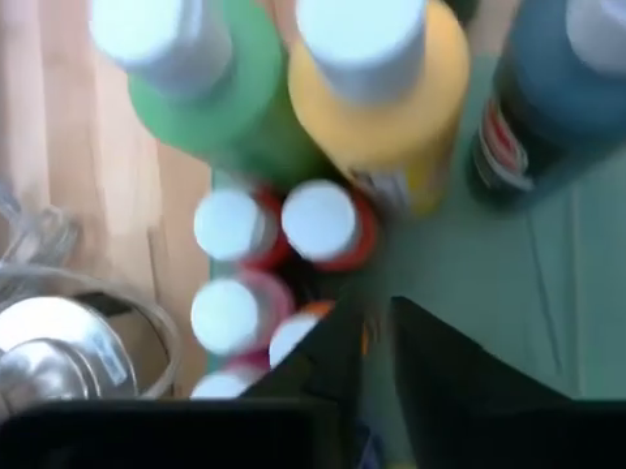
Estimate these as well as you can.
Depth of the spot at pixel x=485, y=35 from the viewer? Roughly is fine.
0.24 meters.
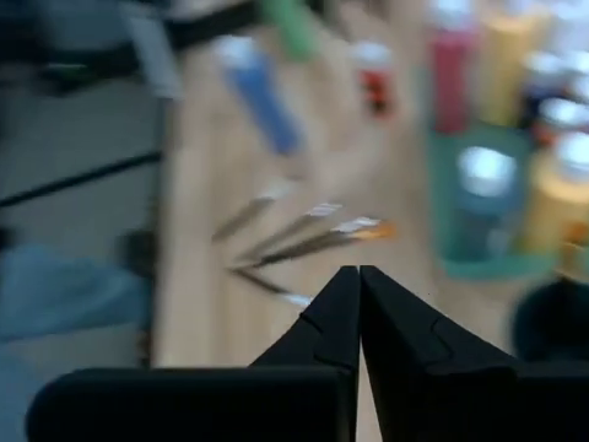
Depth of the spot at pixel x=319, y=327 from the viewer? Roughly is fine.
0.07 meters.
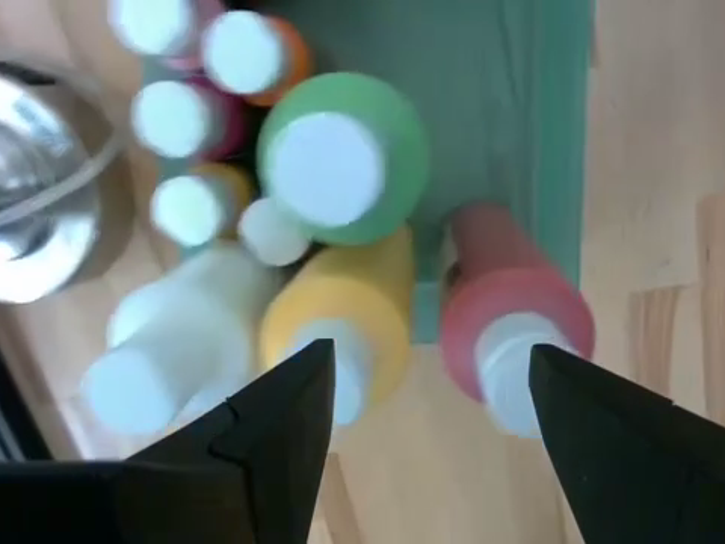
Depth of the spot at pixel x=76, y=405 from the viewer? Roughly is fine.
0.35 meters.
